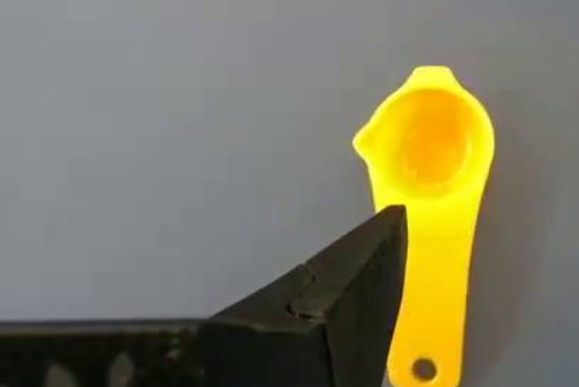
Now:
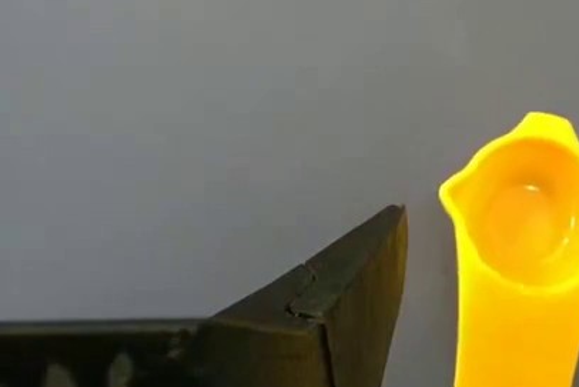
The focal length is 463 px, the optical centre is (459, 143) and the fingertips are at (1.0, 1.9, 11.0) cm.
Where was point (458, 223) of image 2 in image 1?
[372, 166]
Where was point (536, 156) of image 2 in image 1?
[429, 100]
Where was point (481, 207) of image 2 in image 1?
[392, 148]
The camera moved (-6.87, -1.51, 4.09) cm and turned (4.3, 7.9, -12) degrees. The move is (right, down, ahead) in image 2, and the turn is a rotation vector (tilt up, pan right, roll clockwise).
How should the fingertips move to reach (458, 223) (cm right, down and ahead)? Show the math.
In image 1: (372, 166)
Lens distortion: small
Corrected for the turn = (372, 166) rotated by (-4.3, -7.9, 12) degrees = (297, 176)
Shift in x = 297 - 458 = -161 px
Pixels from centre = 297 - 459 = -162 px
Depth = (focal length · move right - pixels from centre · move ahead) / shift = (463 · (-6.87) - (-162) · 4.09) / (-161) = (-3180.81 - (-662.58)) / (-161) = -2518.23 / (-161) = 15.6 cm
Right of the camera = (x - centre x) · depth / focal length = (458 - 459) · 15.6 / 463 = 0.0 cm
Down from the camera = (y - centre y) · depth / focal length = (223 - 143) · 15.6 / 463 = 2.7 cm
From the fingertips = (right, down, depth) - fingertips = (0.0, 2.7, 15.6) - (1.0, 1.9, 11.0) = (-1.0, 0.8, 4.6) cm
Between the fingers? no
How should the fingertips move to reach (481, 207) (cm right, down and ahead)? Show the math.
In image 1: (392, 148)
Lens distortion: small
Corrected for the turn = (392, 148) rotated by (-4.3, -7.9, 12) degrees = (322, 162)
Shift in x = 322 - 481 = -159 px
Pixels from centre = 322 - 459 = -137 px
Depth = (focal length · move right - pixels from centre · move ahead) / shift = (463 · (-6.87) - (-137) · 4.09) / (-159) = (-3180.81 - (-560.33)) / (-159) = -2620.48 / (-159) = 16.5 cm
Right of the camera = (x - centre x) · depth / focal length = (481 - 459) · 16.5 / 463 = 0.8 cm
Down from the camera = (y - centre y) · depth / focal length = (207 - 143) · 16.5 / 463 = 2.3 cm
From the fingertips = (right, down, depth) - fingertips = (0.8, 2.3, 16.5) - (1.0, 1.9, 11.0) = (-0.2, 0.4, 5.5) cm
Between the fingers? no
